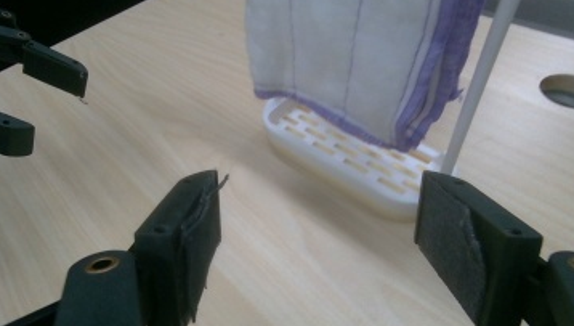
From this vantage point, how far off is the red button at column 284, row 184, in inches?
I can't spot any red button.
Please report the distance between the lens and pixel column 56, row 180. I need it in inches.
12.4 in.
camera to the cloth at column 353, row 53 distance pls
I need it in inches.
7.3 in.
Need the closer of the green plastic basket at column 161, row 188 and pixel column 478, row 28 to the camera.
This photo doesn't show any green plastic basket.
